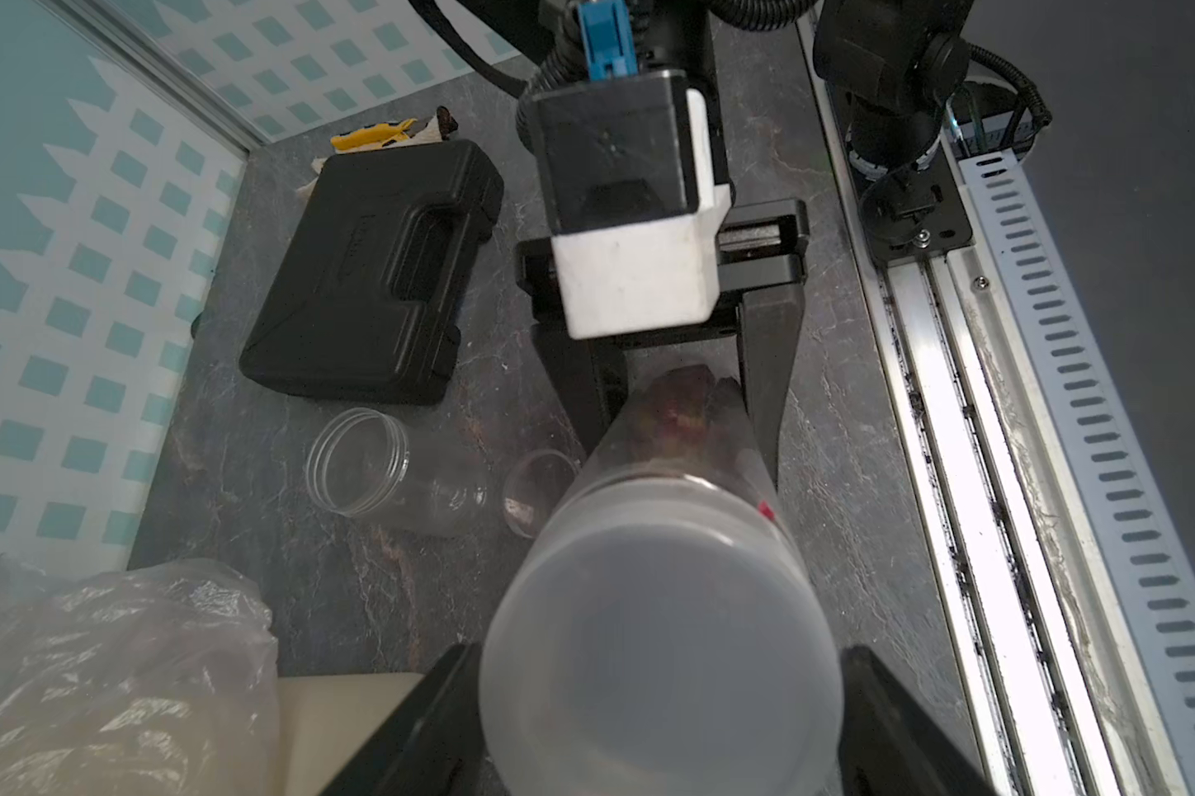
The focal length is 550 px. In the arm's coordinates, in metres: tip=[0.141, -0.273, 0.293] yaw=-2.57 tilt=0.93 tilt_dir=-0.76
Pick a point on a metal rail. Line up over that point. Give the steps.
Metal rail: pixel (964, 484)
Where the gripper would land: (659, 677)
Gap right in the picture ≈ 0.113 m
Gap up in the picture ≈ 0.088 m
Picture right, in the arm's axes = (cos(yaw), sin(yaw)) = (cos(-2.57), sin(-2.57)) = (-0.841, -0.541)
Picture up, in the arm's axes = (-sin(yaw), cos(yaw)) = (0.541, -0.841)
Move = gap right * picture right + gap up * picture up = 0.113 * (-0.841, -0.541) + 0.088 * (0.541, -0.841) = (-0.047, -0.135) m
Goal = tip + move = (0.141, -0.273) + (-0.047, -0.135) = (0.094, -0.408) m
Distance to move = sqrt((-0.047)^2 + (-0.135)^2) = 0.143 m
Lined up already (within 0.02 m)? 0.143 >= 0.02, so no
